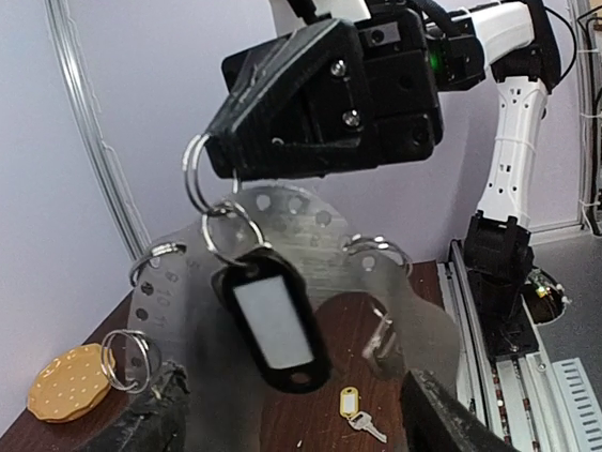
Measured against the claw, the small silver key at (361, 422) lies right.
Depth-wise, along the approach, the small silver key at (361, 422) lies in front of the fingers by 15.8 centimetres.
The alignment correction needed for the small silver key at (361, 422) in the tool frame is 7.6 centimetres to the right and 29.0 centimetres down.
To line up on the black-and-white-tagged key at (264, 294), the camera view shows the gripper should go up.
